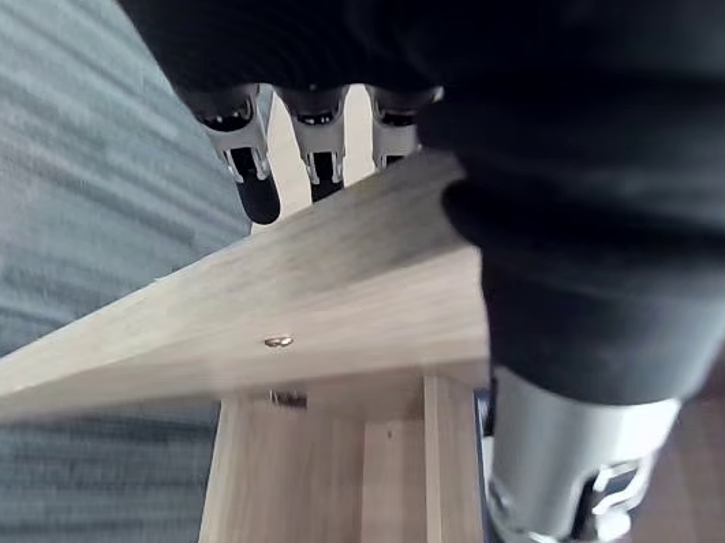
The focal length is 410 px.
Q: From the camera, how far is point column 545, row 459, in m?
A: 0.060
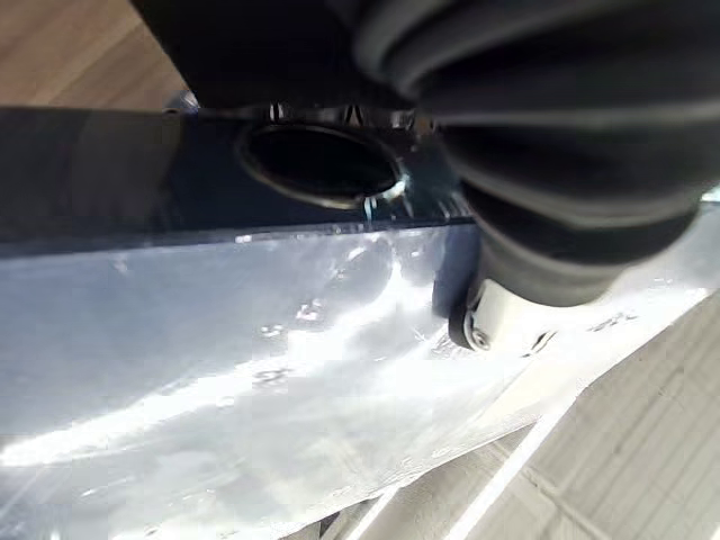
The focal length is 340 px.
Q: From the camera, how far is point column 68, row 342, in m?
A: 0.066
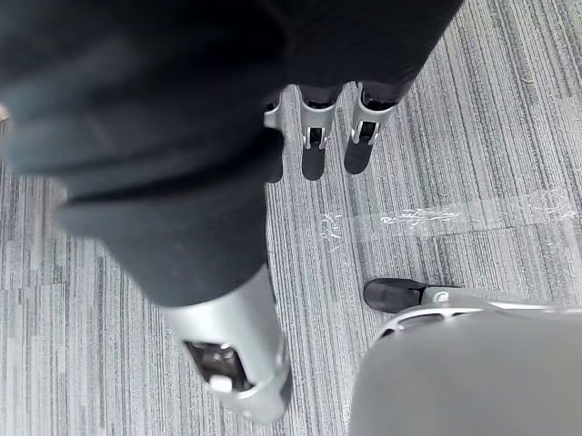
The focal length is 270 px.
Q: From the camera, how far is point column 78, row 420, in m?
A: 0.756
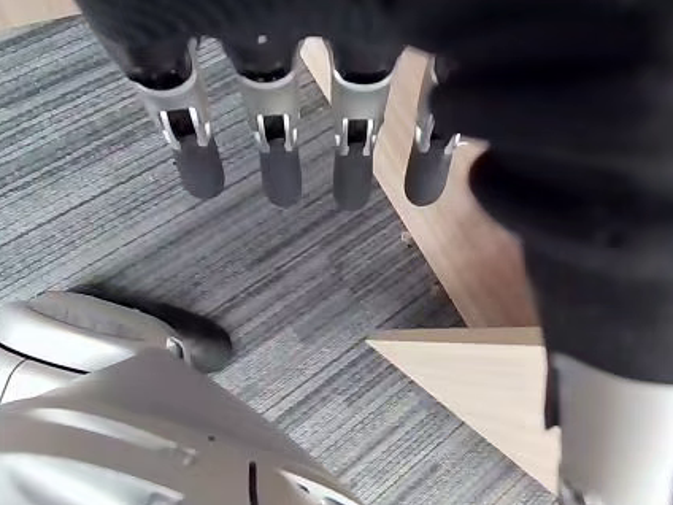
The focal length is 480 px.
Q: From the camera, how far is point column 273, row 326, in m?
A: 0.599
